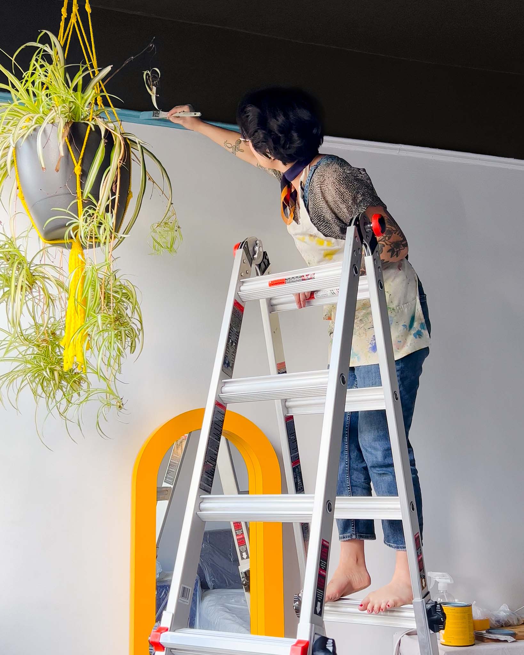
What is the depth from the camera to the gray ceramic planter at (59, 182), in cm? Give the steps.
Edge pixels: (53, 124), (53, 244)
Physical span across the view ≈ 30.1 cm
Apparent span = 244 − 124 = 120 px
Focal length ≈ 620 px
Distance from the camera = focal length × physical span ÷ apparent span = 620 × 30.1 ÷ 120 = 155.5 cm
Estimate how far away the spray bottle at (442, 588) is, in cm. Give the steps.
Edge pixels: (440, 572), (440, 601)
Physical span across the view ≈ 10.0 cm
Apparent span = 601 − 572 = 29 px
Distance from the camera = focal length × physical span ÷ apparent span = 620 × 10.0 ÷ 29 = 213.8 cm
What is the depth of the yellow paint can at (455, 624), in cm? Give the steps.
Edge pixels: (457, 601), (457, 646)
Physical span across the view ≈ 13.7 cm
Apparent span = 646 − 601 = 45 px
Distance from the camera = focal length × physical span ÷ apparent span = 620 × 13.7 ÷ 45 = 188.8 cm
